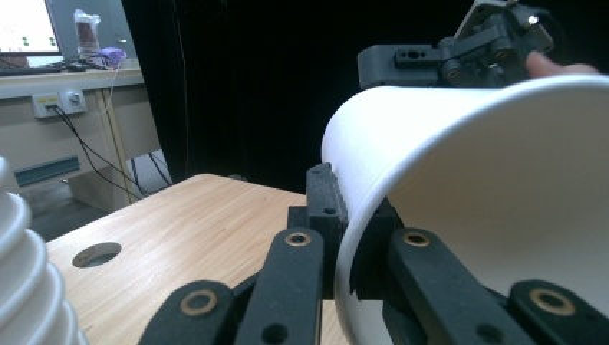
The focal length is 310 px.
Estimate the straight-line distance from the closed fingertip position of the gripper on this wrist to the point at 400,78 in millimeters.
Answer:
93

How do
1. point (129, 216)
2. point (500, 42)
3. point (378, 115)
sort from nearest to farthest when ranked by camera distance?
point (378, 115) < point (500, 42) < point (129, 216)

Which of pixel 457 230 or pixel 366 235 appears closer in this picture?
pixel 366 235

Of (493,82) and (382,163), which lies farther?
(493,82)

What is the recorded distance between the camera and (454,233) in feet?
0.533

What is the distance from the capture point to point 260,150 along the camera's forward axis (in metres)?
1.439

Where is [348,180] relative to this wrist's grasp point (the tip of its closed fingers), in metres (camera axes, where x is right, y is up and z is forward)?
(0.003, 0.005, -0.022)

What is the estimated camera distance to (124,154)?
148.0 cm

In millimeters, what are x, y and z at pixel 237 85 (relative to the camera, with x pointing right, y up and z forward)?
(-295, 382, 1364)

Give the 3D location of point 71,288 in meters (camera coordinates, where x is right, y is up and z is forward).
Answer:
(-0.242, -0.119, 0.319)

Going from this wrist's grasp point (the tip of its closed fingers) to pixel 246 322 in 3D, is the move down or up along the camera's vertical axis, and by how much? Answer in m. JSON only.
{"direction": "down", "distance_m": 0.017}

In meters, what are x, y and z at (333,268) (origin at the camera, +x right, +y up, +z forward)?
(0.007, -0.025, 0.080)

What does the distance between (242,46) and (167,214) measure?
100.0cm

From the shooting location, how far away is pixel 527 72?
0.188m

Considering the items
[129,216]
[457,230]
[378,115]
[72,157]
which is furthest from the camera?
[72,157]

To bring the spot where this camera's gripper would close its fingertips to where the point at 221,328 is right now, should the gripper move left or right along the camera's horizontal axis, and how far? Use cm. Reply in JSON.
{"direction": "left", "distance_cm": 2.4}

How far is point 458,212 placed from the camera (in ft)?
0.531

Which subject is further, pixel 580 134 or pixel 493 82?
pixel 493 82

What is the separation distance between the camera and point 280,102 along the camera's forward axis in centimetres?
128.8

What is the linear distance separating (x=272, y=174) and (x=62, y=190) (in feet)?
4.707

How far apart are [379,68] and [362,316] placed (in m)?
0.129

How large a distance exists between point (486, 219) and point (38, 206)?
2.258 metres

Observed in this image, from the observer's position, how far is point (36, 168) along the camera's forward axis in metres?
1.205

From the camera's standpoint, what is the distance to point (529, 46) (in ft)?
0.615

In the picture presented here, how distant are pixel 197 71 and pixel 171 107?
0.203 m

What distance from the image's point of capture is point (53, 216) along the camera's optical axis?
1633 mm

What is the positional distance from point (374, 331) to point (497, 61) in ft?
0.597
